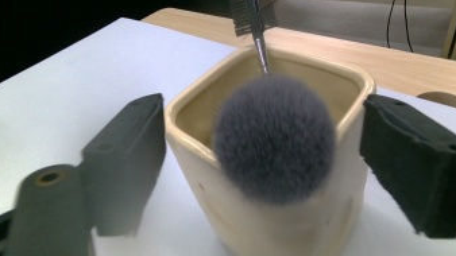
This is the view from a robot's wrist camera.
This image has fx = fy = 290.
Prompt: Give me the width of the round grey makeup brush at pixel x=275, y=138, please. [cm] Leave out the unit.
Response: 3.0

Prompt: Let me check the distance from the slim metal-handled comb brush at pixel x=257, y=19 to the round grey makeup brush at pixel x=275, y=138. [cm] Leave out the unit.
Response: 11.4

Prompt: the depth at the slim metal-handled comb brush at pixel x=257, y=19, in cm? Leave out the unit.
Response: 16.8

